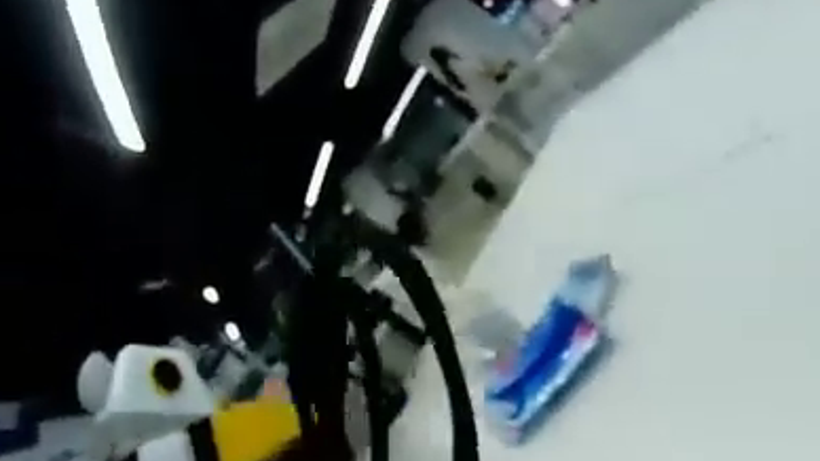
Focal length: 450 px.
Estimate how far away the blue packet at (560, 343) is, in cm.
45.9
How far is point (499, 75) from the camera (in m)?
3.419
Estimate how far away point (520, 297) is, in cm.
65.6
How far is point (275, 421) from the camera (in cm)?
16.6
